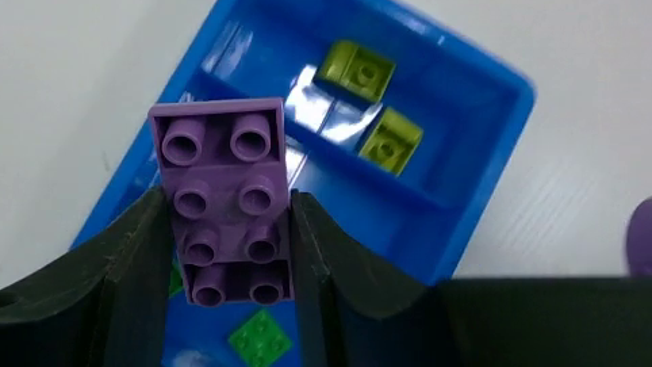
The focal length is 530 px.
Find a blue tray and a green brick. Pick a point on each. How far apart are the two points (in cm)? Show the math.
Blue tray: pixel (286, 4), depth ~ 38.3 cm
Green brick: pixel (259, 340), depth ~ 35.0 cm
Offset across the image ~ 23.1 cm
Depth offset = 38.3 - 35.0 = 3.3 cm
Total distance = sqrt(offset across the image**2 + depth offset**2) = sqrt(23.1**2 + 3.3**2) = 23.3 cm
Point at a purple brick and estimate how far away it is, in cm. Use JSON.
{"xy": [219, 148], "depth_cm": 13.5}
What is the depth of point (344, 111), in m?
0.390
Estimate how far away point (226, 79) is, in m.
0.386
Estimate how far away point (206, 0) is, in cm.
39.7
